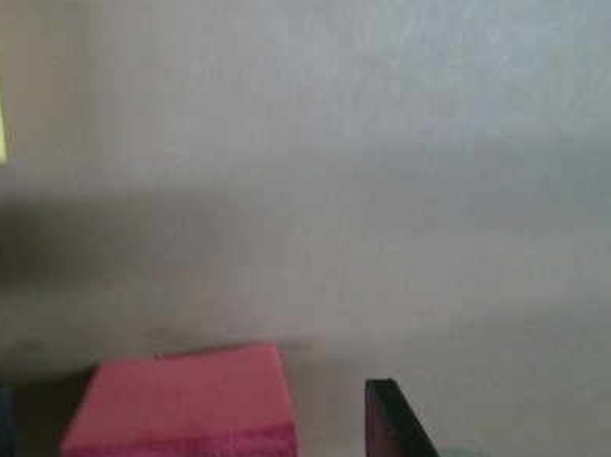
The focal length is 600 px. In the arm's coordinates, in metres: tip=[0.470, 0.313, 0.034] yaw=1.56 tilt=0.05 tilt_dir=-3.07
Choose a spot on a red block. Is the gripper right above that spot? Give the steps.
Red block: at (180, 440)
Spot straight below the gripper: (190, 388)
Error right in the picture ~ -0.001 m
Error up in the picture ~ -0.005 m
Picture right, in the arm's axes = (cos(yaw), sin(yaw)) = (cos(1.56), sin(1.56)) = (0.011, 1.000)
Picture up, in the arm's axes = (-sin(yaw), cos(yaw)) = (-1.000, 0.011)
Move = error right * picture right + error up * picture up = -0.001 * (0.011, 1.000) + (-0.005) * (-1.000, 0.011) = (0.005, -0.001) m
Target = tip + move = (0.470, 0.313) + (0.005, -0.001) = (0.475, 0.312) m
Distance to move = sqrt(0.005**2 + (-0.001)**2) = 0.005 m
Lined up (within 0.02 m)? 0.005 < 0.02, so yes
